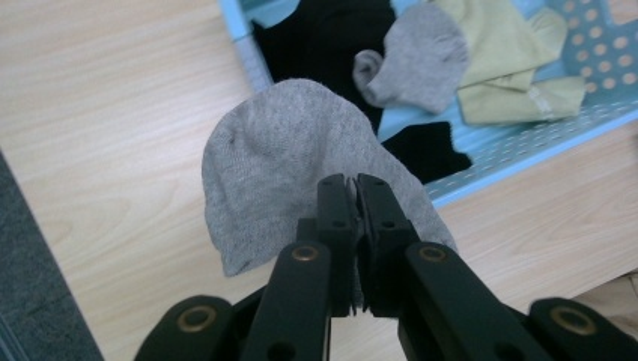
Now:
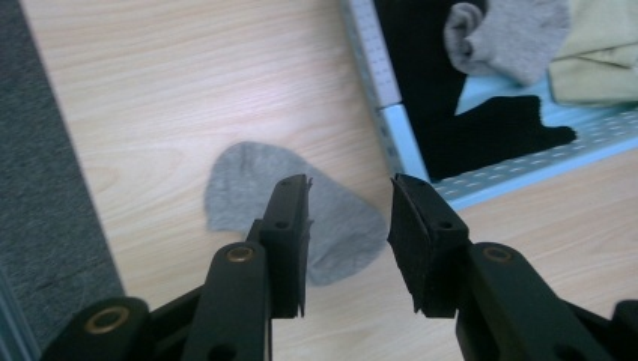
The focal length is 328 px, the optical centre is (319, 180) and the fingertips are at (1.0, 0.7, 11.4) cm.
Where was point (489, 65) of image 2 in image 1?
[397, 101]
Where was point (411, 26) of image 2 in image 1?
[323, 72]
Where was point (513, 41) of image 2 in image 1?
[416, 79]
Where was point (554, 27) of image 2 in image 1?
[455, 61]
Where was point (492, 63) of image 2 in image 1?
[399, 100]
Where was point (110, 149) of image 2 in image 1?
[62, 204]
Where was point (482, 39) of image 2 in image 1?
[382, 85]
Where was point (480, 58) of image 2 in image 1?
[385, 98]
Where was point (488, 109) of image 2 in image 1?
[403, 137]
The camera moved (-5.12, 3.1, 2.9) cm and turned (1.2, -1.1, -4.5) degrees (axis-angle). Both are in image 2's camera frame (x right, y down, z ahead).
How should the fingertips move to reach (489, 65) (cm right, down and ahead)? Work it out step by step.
Same point in image 1: (397, 101)
Lens distortion: small
Without the rotation = (397, 101) rotated by (-1.2, 1.1, 4.5) degrees = (409, 114)
Disparity in x = 409 - 489 = -80 px
Pixels from centre = 409 - 319 = 90 px
Depth = (focal length × move right - pixels from centre × move ahead) / disparity = (328 × (-5.12) - 90 × 2.9) / (-80) = (-1679.36 - 261) / (-80) = -1940.36 / (-80) = 24.3 cm
Right of the camera ≈ 12.8 cm
Down from the camera ≈ -8.6 cm
From the fingertips = (right, down, depth) - fingertips = (12.8, -8.6, 24.3) - (1.0, 0.7, 11.4) = (11.8, -9.3, 12.9) cm
Between the fingers? no
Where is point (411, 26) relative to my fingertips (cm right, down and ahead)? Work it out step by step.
Same point in image 1: (323, 72)
Lens distortion: small
Without the rotation = (323, 72) rotated by (-1.2, 1.1, 4.5) degrees = (337, 80)
Disparity in x = 337 - 411 = -74 px
Pixels from centre = 337 - 319 = 18 px
Depth = (focal length × move right - pixels from centre × move ahead) / disparity = (328 × (-5.12) - 18 × 2.9) / (-74) = (-1679.36 - 52.2) / (-74) = -1731.56 / (-74) = 23.4 cm
Right of the camera = (x - centre x) × depth / focal length = (411 - 319) × 23.4 / 328 = 6.6 cm
Down from the camera = (y - centre y) × depth / focal length = (26 - 180) × 23.4 / 328 = -11.0 cm
From the fingertips = (right, down, depth) - fingertips = (6.6, -11.0, 23.4) - (1.0, 0.7, 11.4) = (5.6, -11.7, 12.0) cm
Between the fingers? no
